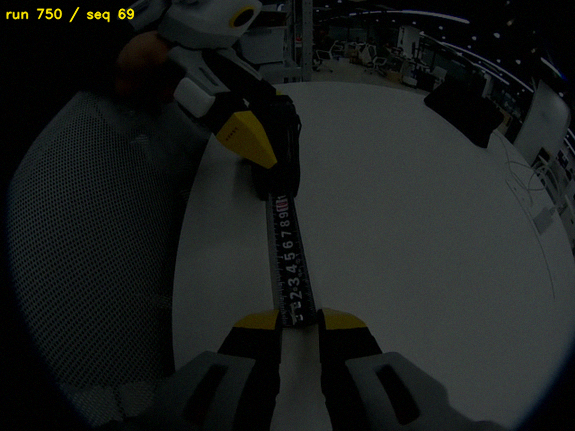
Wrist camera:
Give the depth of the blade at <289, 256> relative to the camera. approx. 13.9 centimeters
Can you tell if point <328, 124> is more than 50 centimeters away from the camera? no
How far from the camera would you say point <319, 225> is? approx. 16.8 centimeters
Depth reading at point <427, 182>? approx. 19.9 centimeters
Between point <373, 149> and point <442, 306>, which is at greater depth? point <373, 149>
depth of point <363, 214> approx. 17.4 centimeters
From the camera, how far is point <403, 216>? approx. 17.1 centimeters
